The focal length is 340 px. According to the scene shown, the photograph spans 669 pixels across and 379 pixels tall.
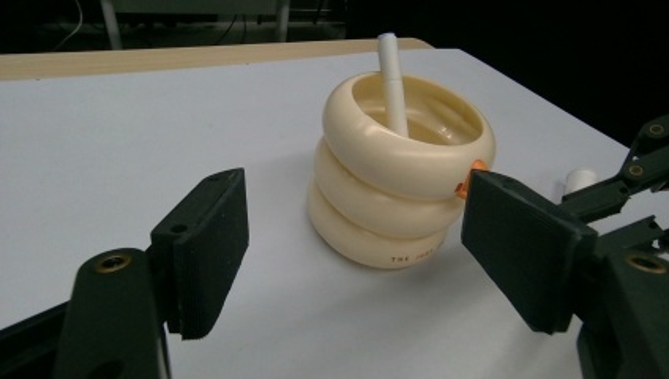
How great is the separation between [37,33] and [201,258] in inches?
75.37

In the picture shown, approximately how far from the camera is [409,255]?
0.212m

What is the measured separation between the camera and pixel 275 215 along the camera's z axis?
246mm

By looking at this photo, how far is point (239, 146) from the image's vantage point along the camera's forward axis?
29.5 centimetres

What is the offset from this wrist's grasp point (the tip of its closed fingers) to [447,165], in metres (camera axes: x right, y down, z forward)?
(0.046, -0.018, 0.055)

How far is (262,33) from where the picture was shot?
1.970 meters

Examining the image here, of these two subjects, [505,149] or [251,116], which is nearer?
[251,116]

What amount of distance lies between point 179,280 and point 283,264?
0.158 meters

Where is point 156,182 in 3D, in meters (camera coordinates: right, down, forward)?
(-0.128, -0.005, 0.247)

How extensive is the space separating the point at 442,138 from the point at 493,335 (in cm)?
13.2

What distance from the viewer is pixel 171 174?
25.5 centimetres

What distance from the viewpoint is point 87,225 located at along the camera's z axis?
210mm

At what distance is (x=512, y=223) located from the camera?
0.277ft

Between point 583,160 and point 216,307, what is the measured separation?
45.3cm

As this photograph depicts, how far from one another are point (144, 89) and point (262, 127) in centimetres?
12.3

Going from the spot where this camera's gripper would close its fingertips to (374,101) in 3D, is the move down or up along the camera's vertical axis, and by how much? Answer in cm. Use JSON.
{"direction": "up", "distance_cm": 6.5}

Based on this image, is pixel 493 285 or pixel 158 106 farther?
pixel 158 106

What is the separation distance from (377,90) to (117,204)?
189 millimetres

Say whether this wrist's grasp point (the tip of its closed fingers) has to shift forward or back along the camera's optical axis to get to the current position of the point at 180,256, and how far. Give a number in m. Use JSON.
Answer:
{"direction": "back", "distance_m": 0.050}

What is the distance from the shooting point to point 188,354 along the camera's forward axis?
0.169m

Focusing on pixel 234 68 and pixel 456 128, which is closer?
pixel 456 128

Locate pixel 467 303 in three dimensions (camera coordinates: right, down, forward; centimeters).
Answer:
(8.9, 7.6, 22.3)

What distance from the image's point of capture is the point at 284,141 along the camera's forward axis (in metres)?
0.312

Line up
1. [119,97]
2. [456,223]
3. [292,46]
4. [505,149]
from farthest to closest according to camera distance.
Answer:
[292,46], [505,149], [119,97], [456,223]

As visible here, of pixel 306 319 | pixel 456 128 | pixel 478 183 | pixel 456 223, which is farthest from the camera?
pixel 456 223

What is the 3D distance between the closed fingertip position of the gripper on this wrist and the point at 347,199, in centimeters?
8.3

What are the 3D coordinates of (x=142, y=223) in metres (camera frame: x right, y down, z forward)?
(-0.123, 0.022, 0.220)
